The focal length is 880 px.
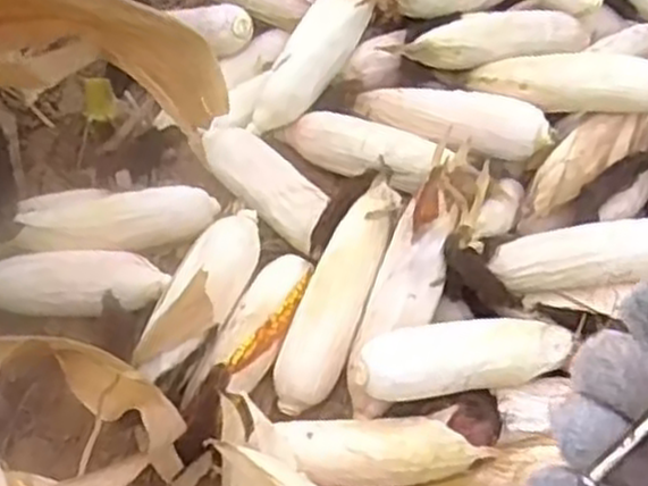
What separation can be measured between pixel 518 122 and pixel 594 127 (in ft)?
0.241

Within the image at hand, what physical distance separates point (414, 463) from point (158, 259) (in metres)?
0.315

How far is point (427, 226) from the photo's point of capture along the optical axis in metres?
0.764

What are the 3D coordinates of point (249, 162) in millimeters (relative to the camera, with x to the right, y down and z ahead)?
(-76, -81, 883)

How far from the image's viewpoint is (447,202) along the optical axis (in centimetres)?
77.2

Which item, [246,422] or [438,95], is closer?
[246,422]

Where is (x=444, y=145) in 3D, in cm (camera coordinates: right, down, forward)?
(11.2, -9.1, 82.2)

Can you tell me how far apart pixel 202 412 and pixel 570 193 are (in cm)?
40.4

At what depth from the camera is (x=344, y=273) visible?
78.7cm

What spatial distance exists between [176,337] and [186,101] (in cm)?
22.2

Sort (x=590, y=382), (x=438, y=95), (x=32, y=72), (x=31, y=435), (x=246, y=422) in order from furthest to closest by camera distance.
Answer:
(x=438, y=95) → (x=31, y=435) → (x=246, y=422) → (x=32, y=72) → (x=590, y=382)

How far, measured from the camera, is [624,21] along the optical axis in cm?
104.6

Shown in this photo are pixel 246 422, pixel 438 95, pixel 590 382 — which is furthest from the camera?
pixel 438 95

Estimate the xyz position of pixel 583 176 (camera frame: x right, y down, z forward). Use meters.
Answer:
(0.247, -0.063, 0.846)

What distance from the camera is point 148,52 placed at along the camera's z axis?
0.634 metres

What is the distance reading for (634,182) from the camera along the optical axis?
0.854 metres

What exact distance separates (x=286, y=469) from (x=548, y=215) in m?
0.365

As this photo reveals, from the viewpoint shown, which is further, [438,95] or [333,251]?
[438,95]

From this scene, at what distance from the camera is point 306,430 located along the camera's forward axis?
73.7cm

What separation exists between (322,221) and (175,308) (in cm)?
16.6

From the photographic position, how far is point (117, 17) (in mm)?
627

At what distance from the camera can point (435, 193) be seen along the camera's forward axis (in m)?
0.776

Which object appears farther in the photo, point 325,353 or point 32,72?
point 325,353
